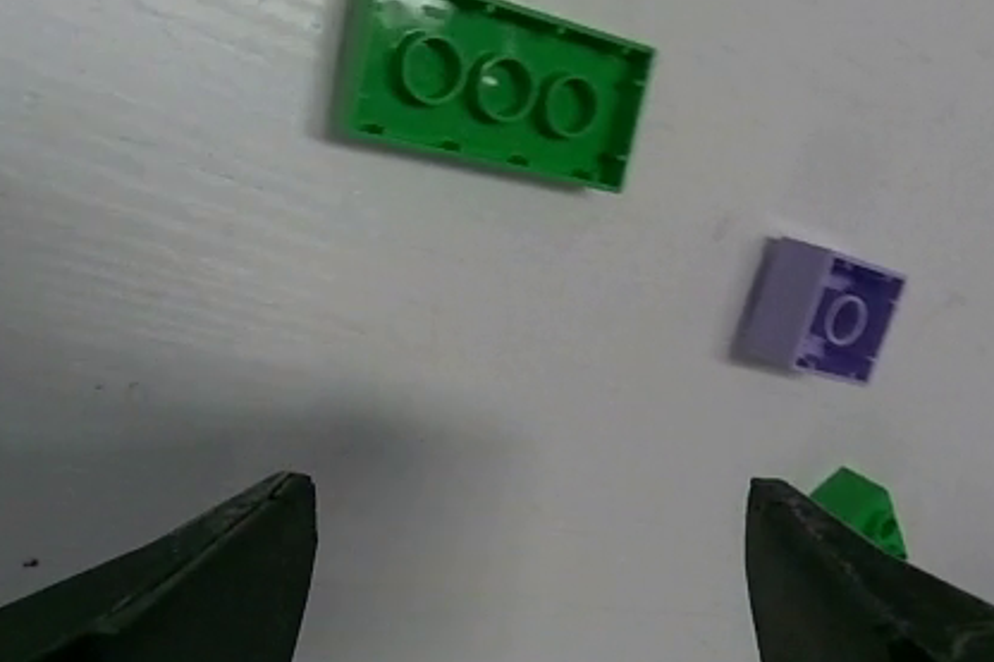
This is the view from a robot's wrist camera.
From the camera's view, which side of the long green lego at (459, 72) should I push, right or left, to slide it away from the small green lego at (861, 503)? right
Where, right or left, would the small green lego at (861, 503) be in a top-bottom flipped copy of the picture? right
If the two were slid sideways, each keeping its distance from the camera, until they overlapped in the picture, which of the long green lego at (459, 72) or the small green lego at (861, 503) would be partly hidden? the small green lego
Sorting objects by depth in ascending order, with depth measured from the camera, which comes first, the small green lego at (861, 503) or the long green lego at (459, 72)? the long green lego
